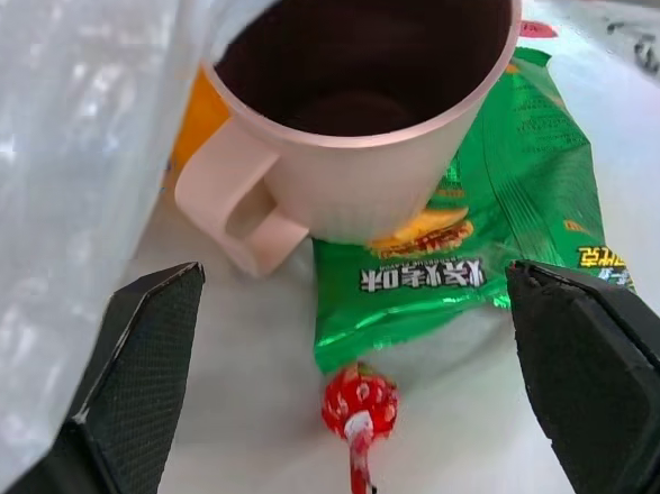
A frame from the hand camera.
Between the surface at 171,284 and the surface at 390,320, the one more in the foreground is the surface at 171,284.
The green snack packet at 498,198 is at a depth of 7.0 inches.
The distance from the camera to the red lollipop at 358,404 comes out to 6.0 inches.
Of the surface at 471,228 and the surface at 310,136, the shallower in depth is the surface at 310,136.
distance from the red lollipop at 358,404 to the green snack packet at 498,198 is roughly 3.8 inches
In this photo, of the surface at 525,294 and the surface at 577,161, the more distant one is the surface at 577,161.
